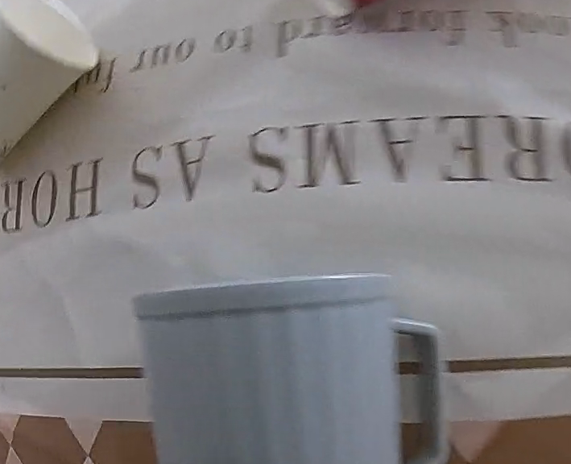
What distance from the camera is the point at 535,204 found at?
0.184 metres

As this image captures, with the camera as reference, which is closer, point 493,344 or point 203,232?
point 493,344

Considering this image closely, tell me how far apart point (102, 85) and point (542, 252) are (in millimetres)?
229

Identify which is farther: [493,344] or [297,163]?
[297,163]

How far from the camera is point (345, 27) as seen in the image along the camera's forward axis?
0.711 feet

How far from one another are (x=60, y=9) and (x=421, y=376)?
27.0 cm

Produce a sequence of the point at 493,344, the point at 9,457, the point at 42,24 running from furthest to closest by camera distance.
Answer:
the point at 9,457
the point at 42,24
the point at 493,344

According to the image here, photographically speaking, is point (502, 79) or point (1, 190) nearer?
point (502, 79)

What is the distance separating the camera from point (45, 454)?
229 mm

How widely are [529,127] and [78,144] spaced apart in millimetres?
217

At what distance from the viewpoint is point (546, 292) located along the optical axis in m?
0.178

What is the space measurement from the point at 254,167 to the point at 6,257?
0.153 meters

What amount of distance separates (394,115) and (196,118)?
90 millimetres

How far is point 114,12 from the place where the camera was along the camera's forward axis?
0.255 meters

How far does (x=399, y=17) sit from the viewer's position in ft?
0.693

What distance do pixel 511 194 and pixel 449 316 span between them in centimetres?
5.7

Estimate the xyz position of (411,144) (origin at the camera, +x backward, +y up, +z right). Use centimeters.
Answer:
(-20.1, 3.7, 5.0)

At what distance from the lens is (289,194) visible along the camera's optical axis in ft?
0.691

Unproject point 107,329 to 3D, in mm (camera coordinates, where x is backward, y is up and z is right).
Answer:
(-226, -42, -87)

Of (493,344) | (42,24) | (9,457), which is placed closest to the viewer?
(493,344)

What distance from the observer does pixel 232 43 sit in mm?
230

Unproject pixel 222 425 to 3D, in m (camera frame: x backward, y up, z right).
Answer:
(-0.124, -0.050, -0.018)

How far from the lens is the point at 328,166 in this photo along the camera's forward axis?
20.8 centimetres
